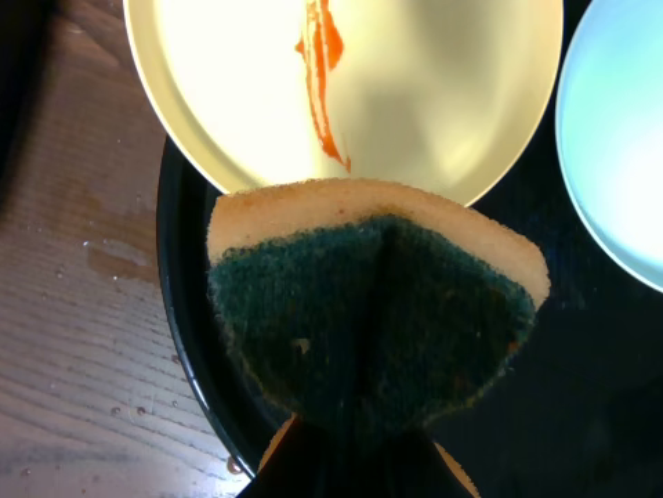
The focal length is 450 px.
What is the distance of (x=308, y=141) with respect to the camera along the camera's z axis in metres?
0.20

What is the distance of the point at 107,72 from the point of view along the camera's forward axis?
0.22 meters

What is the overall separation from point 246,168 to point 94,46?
0.317 feet

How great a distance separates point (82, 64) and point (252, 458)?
8.02 inches

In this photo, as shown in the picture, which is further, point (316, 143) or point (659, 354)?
point (659, 354)

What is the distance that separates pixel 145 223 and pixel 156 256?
1.7cm

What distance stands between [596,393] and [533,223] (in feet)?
0.32

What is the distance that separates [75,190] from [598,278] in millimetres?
264

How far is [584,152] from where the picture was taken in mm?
208

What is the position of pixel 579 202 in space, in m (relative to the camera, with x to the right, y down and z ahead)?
(0.119, -0.022, 0.209)

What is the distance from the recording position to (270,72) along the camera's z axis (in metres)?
0.20

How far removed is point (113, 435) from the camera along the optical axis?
226mm

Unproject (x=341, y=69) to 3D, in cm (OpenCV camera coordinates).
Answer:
(0.5, -7.9, 19.9)

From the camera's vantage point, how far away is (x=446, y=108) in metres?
0.20

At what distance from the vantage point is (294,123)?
0.20 meters

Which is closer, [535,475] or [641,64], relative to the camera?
[641,64]

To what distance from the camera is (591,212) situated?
0.693ft

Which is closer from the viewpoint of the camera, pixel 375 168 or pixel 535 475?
pixel 375 168

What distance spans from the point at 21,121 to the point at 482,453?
0.28 meters

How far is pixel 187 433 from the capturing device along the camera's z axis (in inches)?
8.95

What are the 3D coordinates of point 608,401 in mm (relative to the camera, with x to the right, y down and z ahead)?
(147, 81, 228)
